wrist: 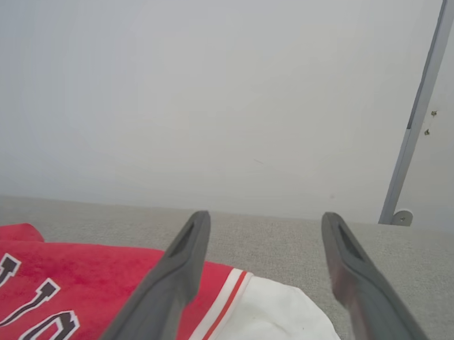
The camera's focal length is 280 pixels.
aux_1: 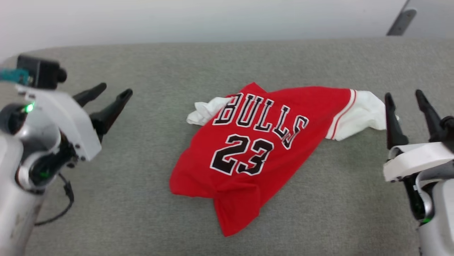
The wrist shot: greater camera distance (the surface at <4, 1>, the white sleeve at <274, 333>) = surface at <4, 1>
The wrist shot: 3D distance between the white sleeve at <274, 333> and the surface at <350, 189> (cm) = 36.5
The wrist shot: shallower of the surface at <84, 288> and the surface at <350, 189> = surface at <84, 288>
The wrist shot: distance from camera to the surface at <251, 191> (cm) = 54.8
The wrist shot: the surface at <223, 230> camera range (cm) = 36.5
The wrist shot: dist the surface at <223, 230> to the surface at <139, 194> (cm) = 27.2
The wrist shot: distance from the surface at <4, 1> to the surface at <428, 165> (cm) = 76.9
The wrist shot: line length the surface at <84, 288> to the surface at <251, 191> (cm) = 36.9
